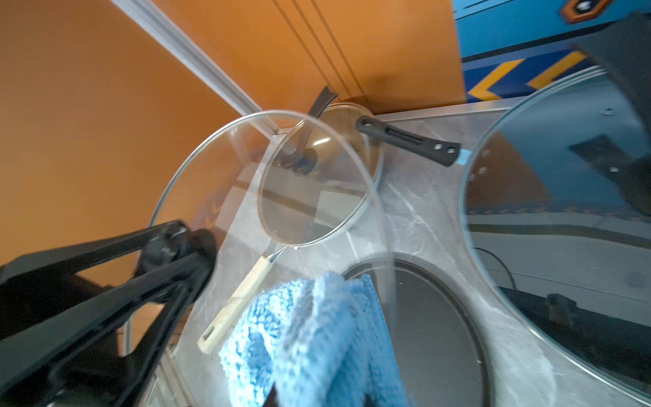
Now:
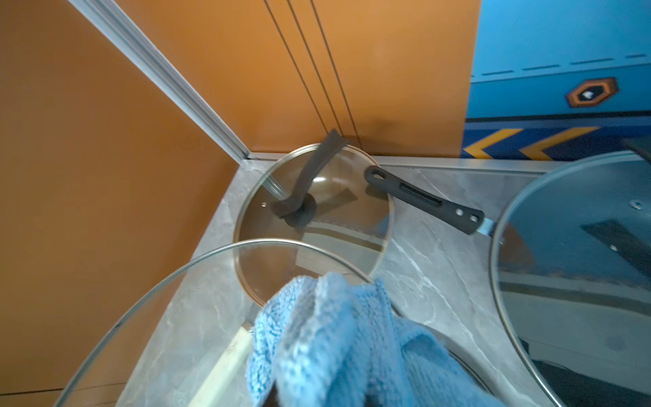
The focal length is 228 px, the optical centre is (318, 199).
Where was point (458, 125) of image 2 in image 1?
[455, 67]
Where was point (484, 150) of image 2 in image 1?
[490, 90]
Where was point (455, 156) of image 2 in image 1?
[462, 102]
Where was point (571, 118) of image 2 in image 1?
[573, 36]
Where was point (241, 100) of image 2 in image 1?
[262, 78]
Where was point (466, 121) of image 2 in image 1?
[462, 61]
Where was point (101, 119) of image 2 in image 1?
[160, 107]
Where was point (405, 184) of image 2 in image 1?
[392, 128]
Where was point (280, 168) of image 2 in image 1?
[295, 133]
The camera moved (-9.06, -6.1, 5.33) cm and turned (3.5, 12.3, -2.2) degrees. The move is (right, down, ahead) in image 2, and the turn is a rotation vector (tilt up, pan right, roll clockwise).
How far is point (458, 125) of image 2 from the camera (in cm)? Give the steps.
Match in image 1: (455, 67)
Lens distortion: small, but non-square pixels can throw off triangulation
Depth by eye ≈ 40.4 cm
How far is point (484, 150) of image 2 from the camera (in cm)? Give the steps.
Match in image 1: (490, 90)
Lens distortion: small, but non-square pixels can throw off triangulation
Depth by eye ≈ 42.8 cm
